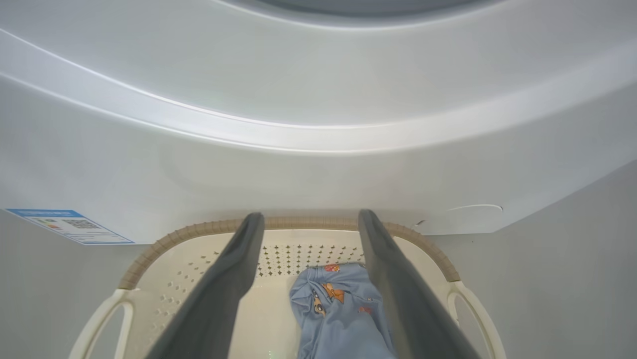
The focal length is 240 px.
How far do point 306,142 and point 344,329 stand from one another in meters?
0.206

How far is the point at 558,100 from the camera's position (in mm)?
152

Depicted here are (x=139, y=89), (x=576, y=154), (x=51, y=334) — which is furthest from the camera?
(x=51, y=334)

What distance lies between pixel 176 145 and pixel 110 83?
4.7 centimetres

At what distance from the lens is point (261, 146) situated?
0.549 ft

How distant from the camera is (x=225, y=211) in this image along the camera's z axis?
23.9cm

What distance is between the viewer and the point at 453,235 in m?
0.394

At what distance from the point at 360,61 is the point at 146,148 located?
0.145 metres

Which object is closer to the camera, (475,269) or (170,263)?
(170,263)

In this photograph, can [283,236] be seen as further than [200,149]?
Yes

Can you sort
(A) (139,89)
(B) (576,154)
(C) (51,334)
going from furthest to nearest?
1. (C) (51,334)
2. (B) (576,154)
3. (A) (139,89)

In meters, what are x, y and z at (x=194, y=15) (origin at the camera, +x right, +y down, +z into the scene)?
(-0.058, -0.075, 0.113)

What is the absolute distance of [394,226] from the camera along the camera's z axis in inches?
9.55

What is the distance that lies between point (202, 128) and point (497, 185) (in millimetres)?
269

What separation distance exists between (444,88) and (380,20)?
0.213 ft

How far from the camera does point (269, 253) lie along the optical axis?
0.915 ft

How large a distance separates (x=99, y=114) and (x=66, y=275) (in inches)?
12.80

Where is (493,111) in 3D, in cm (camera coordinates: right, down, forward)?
(12.1, -4.2, 16.4)

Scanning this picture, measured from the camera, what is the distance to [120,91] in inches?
5.23

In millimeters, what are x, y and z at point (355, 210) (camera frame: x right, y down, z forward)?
(41, 40, 261)

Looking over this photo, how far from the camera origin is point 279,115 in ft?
0.538

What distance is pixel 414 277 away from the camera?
69mm

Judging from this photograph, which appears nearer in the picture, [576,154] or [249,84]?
[249,84]
